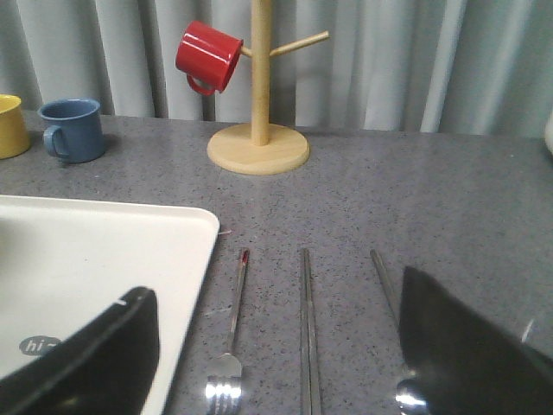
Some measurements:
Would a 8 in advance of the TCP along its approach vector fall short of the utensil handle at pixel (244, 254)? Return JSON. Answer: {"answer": true}
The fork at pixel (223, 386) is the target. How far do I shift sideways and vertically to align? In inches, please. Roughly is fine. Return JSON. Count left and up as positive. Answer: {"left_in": 2, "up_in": -6}
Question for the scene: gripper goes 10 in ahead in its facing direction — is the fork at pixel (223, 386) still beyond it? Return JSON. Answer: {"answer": false}
